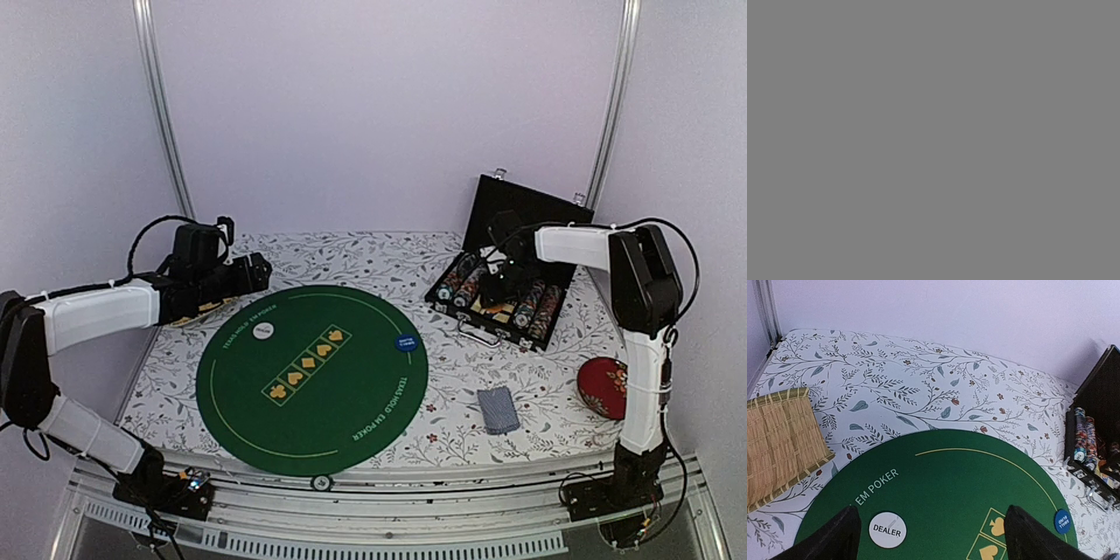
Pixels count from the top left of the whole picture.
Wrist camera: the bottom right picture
Input: How far off are the gripper fingertips from the white DEALER button at 887,530? Tell me briefly.
Output: Approximately 16.5 centimetres.
